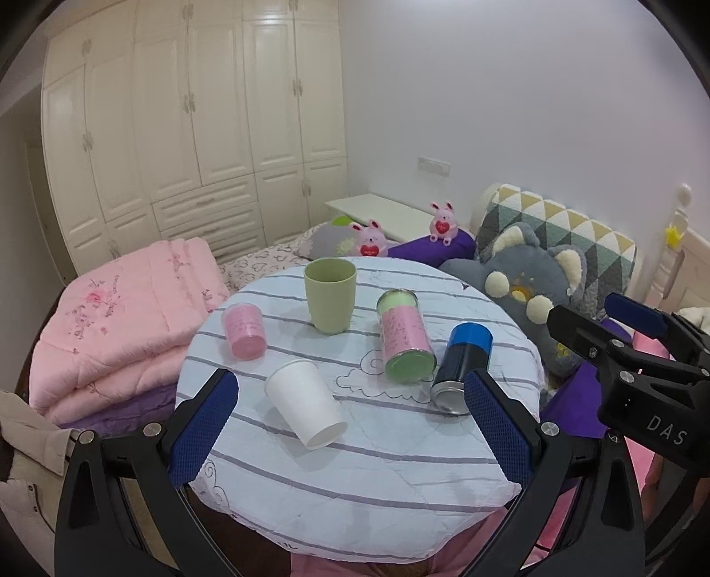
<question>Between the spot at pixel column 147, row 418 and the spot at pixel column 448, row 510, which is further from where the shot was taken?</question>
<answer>the spot at pixel column 147, row 418</answer>
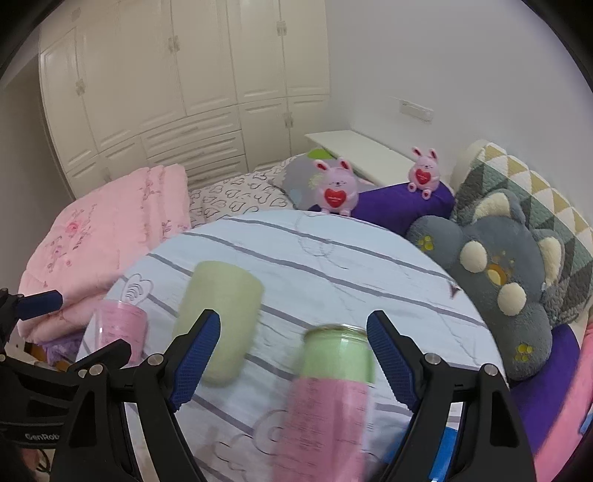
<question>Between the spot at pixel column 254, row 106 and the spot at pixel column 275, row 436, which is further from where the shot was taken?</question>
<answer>the spot at pixel column 254, row 106</answer>
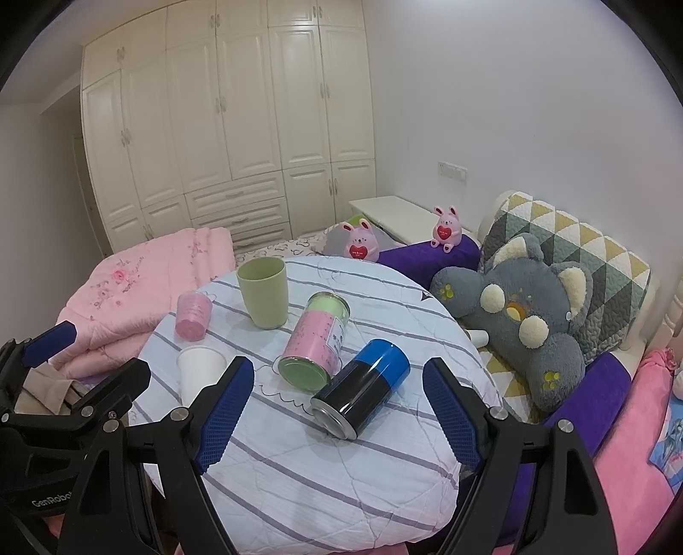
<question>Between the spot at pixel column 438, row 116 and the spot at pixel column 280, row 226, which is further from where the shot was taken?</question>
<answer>the spot at pixel column 280, row 226</answer>
